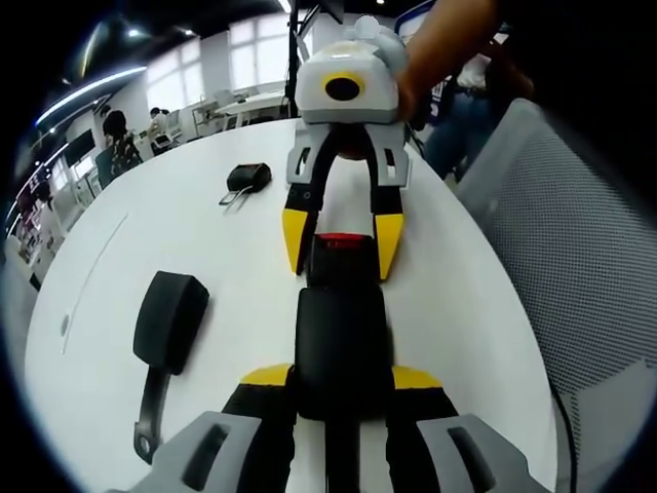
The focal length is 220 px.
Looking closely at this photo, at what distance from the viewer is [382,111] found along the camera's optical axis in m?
0.13

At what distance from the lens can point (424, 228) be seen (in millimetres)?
205

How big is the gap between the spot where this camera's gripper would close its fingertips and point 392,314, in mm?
51

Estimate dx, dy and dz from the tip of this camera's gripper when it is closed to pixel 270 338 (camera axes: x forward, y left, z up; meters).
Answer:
(0.019, 0.050, 0.009)

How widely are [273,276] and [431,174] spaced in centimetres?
27.1

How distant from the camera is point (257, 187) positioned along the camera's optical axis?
0.822 ft

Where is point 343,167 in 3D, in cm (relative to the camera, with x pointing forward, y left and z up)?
(29.2, -0.5, 13.9)

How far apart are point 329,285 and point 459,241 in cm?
14.2

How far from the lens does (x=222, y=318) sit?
0.14 meters

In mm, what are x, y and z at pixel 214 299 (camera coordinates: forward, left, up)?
(153, 101, -28)

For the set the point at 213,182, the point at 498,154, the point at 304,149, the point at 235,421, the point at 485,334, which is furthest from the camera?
the point at 213,182

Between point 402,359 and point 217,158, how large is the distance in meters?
0.47

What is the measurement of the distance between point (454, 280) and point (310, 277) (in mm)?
117

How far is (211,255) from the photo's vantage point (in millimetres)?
184

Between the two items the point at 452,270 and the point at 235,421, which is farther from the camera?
the point at 452,270

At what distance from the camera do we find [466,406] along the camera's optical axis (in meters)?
0.10

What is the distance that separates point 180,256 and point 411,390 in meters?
0.23

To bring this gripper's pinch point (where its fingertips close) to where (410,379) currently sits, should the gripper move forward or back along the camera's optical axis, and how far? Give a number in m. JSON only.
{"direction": "back", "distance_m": 0.030}

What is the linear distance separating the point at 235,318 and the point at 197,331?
0.04m

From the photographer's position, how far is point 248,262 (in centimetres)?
17.8

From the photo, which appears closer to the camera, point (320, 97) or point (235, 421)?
point (235, 421)

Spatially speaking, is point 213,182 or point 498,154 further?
point 213,182

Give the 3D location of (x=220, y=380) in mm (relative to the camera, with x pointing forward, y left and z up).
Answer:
(113, 79, -76)

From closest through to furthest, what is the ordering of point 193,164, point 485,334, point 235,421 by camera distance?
point 235,421, point 485,334, point 193,164

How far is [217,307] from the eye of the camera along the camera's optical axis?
0.15 meters

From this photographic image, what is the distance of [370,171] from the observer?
164mm

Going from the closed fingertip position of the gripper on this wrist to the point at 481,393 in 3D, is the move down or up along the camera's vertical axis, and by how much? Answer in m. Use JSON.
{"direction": "down", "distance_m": 0.028}
